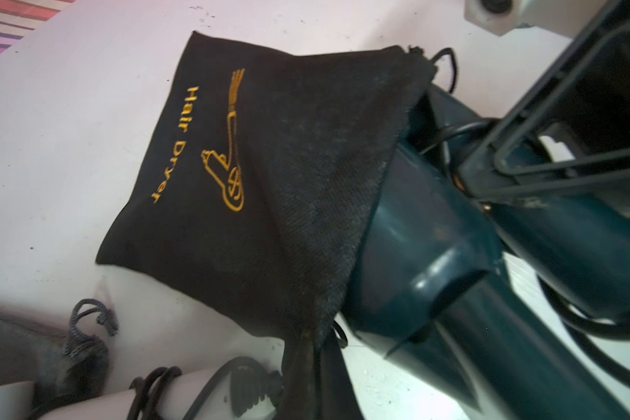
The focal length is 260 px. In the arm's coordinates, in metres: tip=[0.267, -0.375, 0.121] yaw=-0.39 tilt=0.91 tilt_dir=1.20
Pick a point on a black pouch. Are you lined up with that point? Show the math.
Black pouch: at (300, 144)
Where the gripper would land if lowered vertically: (320, 333)
Offset right in the picture ≈ -0.006 m
Offset up in the picture ≈ 0.072 m
Picture right, in the arm's axes = (cos(yaw), sin(yaw)) = (cos(-0.39), sin(-0.39)) = (0.925, -0.380)
Picture up, in the arm's axes = (-sin(yaw), cos(yaw)) = (0.380, 0.925)
Move = offset right × picture right + offset up × picture up = -0.006 × (0.925, -0.380) + 0.072 × (0.380, 0.925) = (0.022, 0.069) m
Goal = tip + move = (0.267, -0.375) + (0.022, 0.069) = (0.289, -0.306) m
Length of the move = √(0.022² + 0.069²) = 0.072 m
Lined up (within 0.02 m)? 0.072 ≥ 0.02, so no
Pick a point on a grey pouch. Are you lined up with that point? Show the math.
Grey pouch: at (9, 348)
Where the gripper would land if lowered vertically: (320, 333)
Offset right in the picture ≈ -0.222 m
Offset up in the picture ≈ -0.008 m
Picture right, in the arm's axes = (cos(yaw), sin(yaw)) = (cos(-0.39), sin(-0.39)) = (0.925, -0.380)
Picture up, in the arm's axes = (-sin(yaw), cos(yaw)) = (0.380, 0.925)
Move = offset right × picture right + offset up × picture up = -0.222 × (0.925, -0.380) + (-0.008) × (0.380, 0.925) = (-0.208, 0.077) m
Goal = tip + move = (0.267, -0.375) + (-0.208, 0.077) = (0.059, -0.298) m
Length of the move = √((-0.208)² + 0.077²) = 0.222 m
Lined up (within 0.02 m)? 0.222 ≥ 0.02, so no
